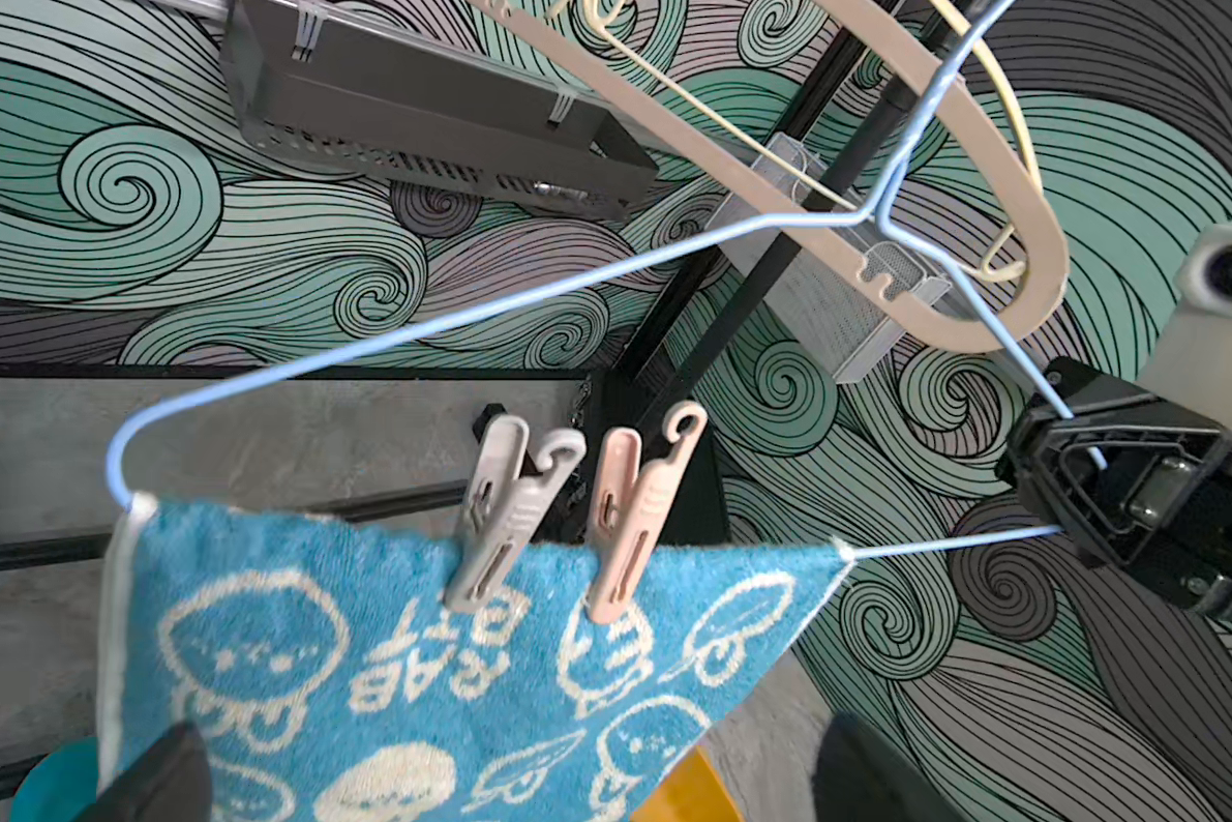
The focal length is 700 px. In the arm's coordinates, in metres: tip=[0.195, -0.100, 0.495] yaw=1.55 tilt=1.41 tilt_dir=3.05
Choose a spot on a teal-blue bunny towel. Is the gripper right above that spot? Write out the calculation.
Teal-blue bunny towel: at (433, 752)
Spot straight below the gripper: below the picture
Error right in the picture ≈ 0.041 m
Error up in the picture ≈ 0.075 m
Picture right, in the arm's axes = (cos(yaw), sin(yaw)) = (cos(1.55), sin(1.55)) = (0.021, 1.000)
Picture up, in the arm's axes = (-sin(yaw), cos(yaw)) = (-1.000, 0.021)
Move = error right × picture right + error up × picture up = 0.041 × (0.021, 1.000) + 0.075 × (-1.000, 0.021) = (-0.074, 0.043) m
Goal = tip + move = (0.195, -0.100) + (-0.074, 0.043) = (0.121, -0.057) m
Length of the move = √((-0.074)² + 0.043²) = 0.086 m
Lined up (within 0.02 m)? 0.086 ≥ 0.02, so no
